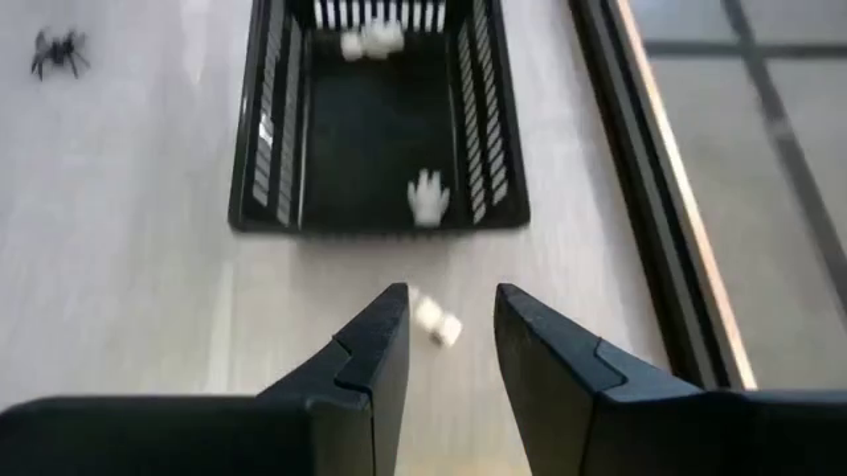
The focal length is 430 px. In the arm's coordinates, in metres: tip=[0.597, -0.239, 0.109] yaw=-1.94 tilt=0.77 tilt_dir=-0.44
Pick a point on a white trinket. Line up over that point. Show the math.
White trinket: at (434, 321)
Spot straight below the gripper: (428, 359)
Gap right in the image ≈ 0.003 m
Gap up in the image ≈ 0.017 m
Image right, in the arm's axes = (cos(yaw), sin(yaw)) = (cos(-1.94), sin(-1.94)) = (-0.361, -0.933)
Image up, in the arm's axes = (-sin(yaw), cos(yaw)) = (0.933, -0.361)
Move = gap right * image right + gap up * image up = 0.003 * (-0.361, -0.933) + 0.017 * (0.933, -0.361) = (0.015, -0.009) m
Target = tip + move = (0.597, -0.239) + (0.015, -0.009) = (0.612, -0.248) m
Distance to move = sqrt(0.015^2 + (-0.009)^2) = 0.017 m
Lined up before moving (within 0.02 m)? 0.017 < 0.02, so yes
